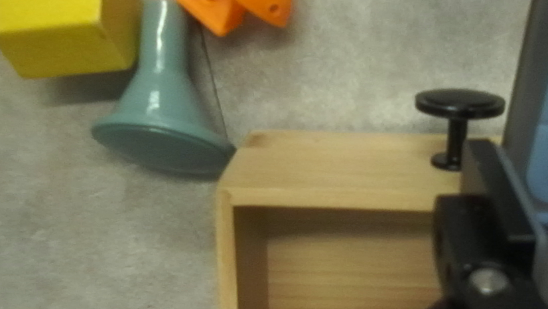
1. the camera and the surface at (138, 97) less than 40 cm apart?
Yes
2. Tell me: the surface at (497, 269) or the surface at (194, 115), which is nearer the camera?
The surface at (497, 269) is nearer the lens.
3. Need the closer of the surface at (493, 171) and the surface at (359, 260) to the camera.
The surface at (493, 171) is in front.
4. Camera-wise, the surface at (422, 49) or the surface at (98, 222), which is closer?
The surface at (422, 49), it seems.
